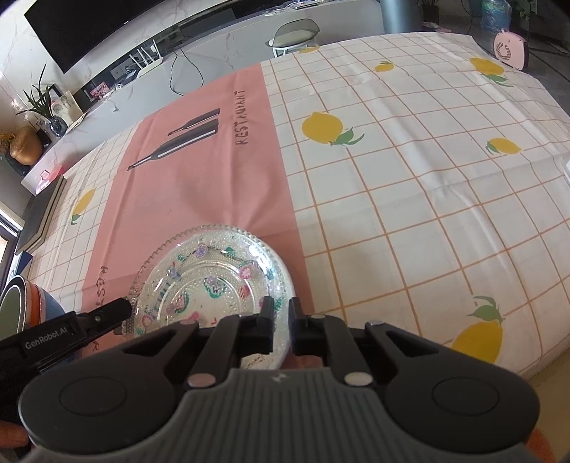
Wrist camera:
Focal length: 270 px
If you stretched a string from the spot at (428,89) straight to the spot at (423,242), how long would it be? Roughly is fine.
That's roughly 24 centimetres.
What's the z-distance of the spot at (157,124) from the camera? Roughly is fine.
About 44 centimetres.
Now find how far the spot at (381,212) is from the spot at (157,124). Roughly is fine.
I get 44 centimetres.
Along the viewing direction, how far away is the spot at (165,151)? Roughly is fine.
The camera is 36 centimetres from the spot at (165,151).
